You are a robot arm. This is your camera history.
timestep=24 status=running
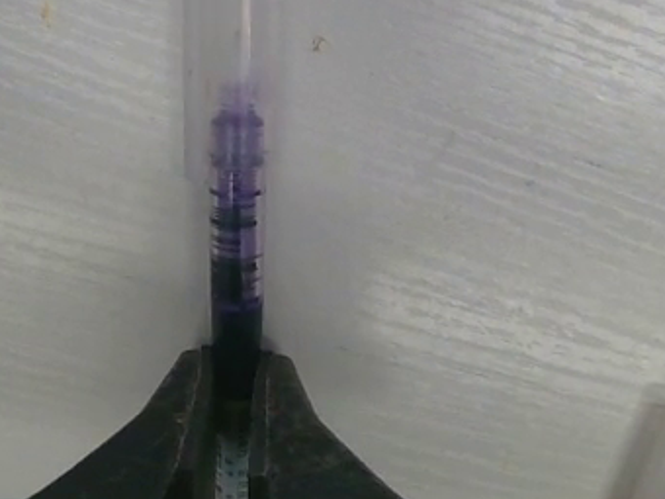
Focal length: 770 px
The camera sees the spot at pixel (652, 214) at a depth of 0.14 m.
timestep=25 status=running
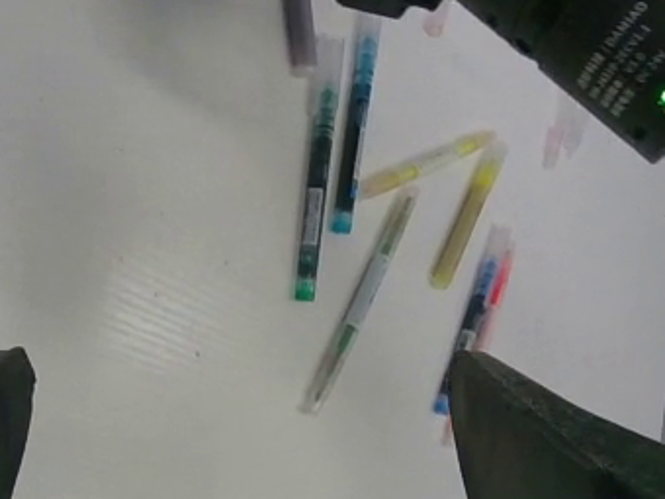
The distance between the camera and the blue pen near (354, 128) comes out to 0.42 m.
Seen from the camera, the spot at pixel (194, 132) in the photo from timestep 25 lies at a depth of 0.35 m.
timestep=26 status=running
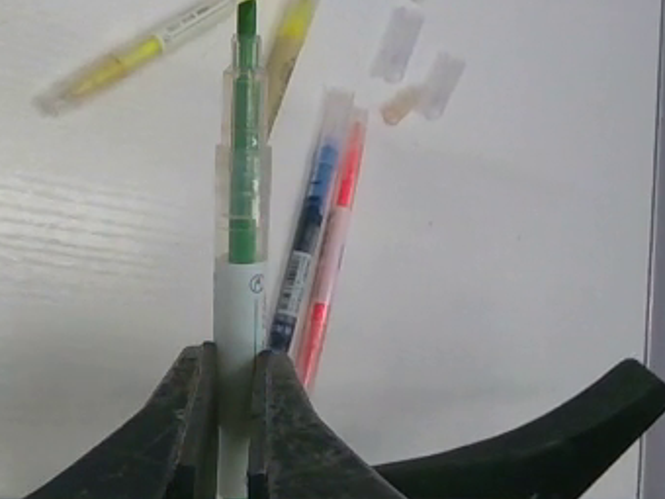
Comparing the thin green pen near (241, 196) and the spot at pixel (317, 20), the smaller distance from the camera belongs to the thin green pen near (241, 196).
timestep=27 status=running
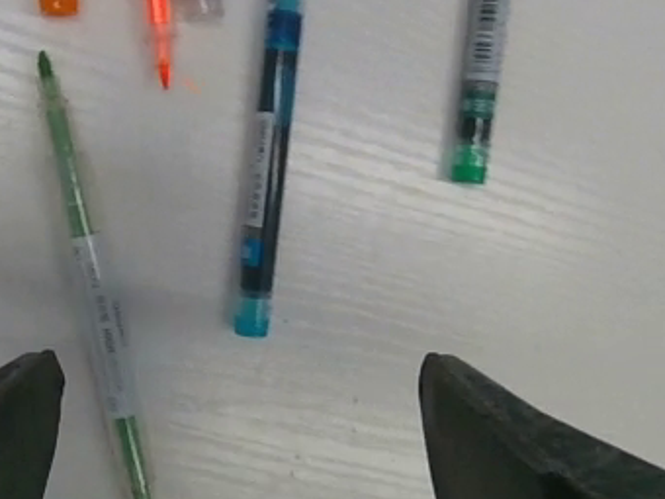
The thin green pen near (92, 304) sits 0.19 m from the camera.
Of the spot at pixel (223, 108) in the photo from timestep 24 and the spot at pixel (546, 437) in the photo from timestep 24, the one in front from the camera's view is the spot at pixel (223, 108) in the photo from timestep 24.
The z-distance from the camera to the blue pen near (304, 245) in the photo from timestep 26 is 0.35 m.
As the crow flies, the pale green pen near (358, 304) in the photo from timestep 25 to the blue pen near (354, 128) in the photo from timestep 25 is 0.10 m.
